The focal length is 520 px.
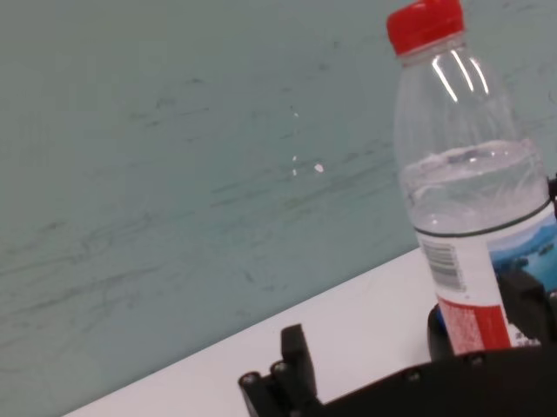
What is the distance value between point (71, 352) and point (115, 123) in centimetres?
20.8

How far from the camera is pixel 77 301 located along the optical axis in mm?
468

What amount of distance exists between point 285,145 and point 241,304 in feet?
0.536

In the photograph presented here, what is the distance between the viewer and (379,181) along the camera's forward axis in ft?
1.808

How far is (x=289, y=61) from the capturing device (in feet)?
1.648

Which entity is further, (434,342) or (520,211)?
(434,342)

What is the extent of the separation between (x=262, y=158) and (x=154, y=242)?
12.9cm

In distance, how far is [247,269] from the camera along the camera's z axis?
1.694 ft

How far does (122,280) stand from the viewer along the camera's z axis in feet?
1.569

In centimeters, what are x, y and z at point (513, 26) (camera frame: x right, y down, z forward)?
(24.9, -21.0, 57.8)

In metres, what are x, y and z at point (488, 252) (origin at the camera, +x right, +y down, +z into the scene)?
(0.089, 0.015, 0.230)

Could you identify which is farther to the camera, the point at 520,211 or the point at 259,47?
the point at 259,47

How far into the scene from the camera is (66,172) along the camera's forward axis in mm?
451

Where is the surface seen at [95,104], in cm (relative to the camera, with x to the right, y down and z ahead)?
(-16.2, -9.7, 45.1)

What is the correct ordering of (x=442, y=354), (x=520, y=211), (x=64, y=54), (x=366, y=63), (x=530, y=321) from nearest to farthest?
(x=530, y=321) < (x=520, y=211) < (x=442, y=354) < (x=64, y=54) < (x=366, y=63)

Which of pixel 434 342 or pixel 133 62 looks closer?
pixel 434 342

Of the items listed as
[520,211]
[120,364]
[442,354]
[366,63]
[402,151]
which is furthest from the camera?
[366,63]

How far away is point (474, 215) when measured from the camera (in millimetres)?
229

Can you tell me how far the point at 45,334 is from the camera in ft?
1.520

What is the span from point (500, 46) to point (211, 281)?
0.402 meters

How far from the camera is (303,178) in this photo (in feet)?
1.716

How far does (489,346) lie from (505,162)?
0.086 meters

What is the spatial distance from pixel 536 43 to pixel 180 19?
1.297 ft
